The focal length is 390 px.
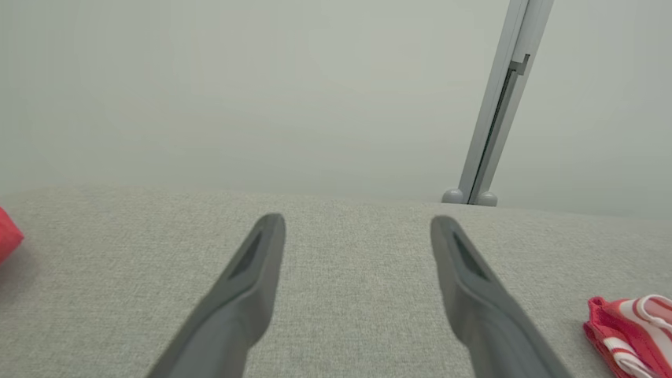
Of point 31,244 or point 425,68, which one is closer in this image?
point 31,244

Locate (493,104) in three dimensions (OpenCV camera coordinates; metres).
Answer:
(0.277, -0.149, 0.658)

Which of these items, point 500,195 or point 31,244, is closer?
point 31,244

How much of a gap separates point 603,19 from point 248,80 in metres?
0.59

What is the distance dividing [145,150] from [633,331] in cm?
73.8

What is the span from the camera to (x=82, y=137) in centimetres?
70.7

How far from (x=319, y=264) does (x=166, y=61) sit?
49.9 cm

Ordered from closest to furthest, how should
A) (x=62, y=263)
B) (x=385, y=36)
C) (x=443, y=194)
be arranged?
(x=62, y=263)
(x=385, y=36)
(x=443, y=194)

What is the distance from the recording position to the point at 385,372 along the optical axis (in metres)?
0.22

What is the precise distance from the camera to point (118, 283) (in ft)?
0.92

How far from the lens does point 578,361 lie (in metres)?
0.23

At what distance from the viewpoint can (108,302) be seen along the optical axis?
265mm

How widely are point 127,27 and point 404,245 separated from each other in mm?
561

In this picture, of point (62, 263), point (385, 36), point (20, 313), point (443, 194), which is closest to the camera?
point (20, 313)

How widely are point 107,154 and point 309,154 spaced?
0.36m

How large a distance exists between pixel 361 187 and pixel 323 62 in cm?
23.5

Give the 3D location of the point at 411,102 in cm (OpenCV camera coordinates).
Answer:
(13.0, -14.8, 65.9)

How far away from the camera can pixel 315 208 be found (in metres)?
0.39

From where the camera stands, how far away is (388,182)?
0.73m

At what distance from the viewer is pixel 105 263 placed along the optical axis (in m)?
0.30

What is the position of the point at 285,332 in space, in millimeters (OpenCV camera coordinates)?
(-32, 91, 245)

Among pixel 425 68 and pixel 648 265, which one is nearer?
pixel 648 265

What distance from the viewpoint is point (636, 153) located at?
69.2 centimetres
